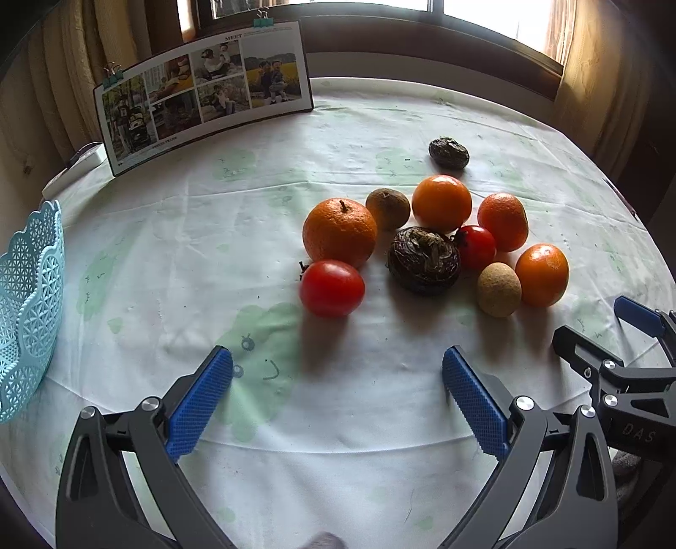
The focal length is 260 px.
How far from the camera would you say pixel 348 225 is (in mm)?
122

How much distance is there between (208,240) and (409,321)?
134mm

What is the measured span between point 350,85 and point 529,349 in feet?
1.38

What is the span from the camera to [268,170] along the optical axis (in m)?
0.20

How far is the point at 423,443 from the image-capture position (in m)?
0.09

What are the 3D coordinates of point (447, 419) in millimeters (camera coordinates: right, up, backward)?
(50, -63, -95)

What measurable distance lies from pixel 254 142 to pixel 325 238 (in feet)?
0.62

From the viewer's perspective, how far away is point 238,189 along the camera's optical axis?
0.623 feet

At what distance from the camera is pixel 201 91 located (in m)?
0.23

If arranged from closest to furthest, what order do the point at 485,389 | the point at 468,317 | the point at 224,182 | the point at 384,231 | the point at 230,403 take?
the point at 485,389
the point at 230,403
the point at 468,317
the point at 384,231
the point at 224,182

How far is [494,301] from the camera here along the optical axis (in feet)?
0.37

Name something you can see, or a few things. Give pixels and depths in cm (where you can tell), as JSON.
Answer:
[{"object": "biggest", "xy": [339, 231], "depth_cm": 12.2}, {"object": "photo calendar", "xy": [203, 91], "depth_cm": 23.1}, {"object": "dark wrinkled fruit", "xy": [423, 259], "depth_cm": 12.1}, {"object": "light-blue lattice basket", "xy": [30, 304]}]

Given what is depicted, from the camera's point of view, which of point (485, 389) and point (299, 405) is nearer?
point (485, 389)

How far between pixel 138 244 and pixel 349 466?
0.20 meters

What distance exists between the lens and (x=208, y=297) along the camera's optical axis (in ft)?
0.43

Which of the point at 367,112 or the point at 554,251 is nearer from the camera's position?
the point at 554,251

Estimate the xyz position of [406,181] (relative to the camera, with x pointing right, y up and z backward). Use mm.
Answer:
(56, 76, -193)

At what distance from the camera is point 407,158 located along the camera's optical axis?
0.708 feet
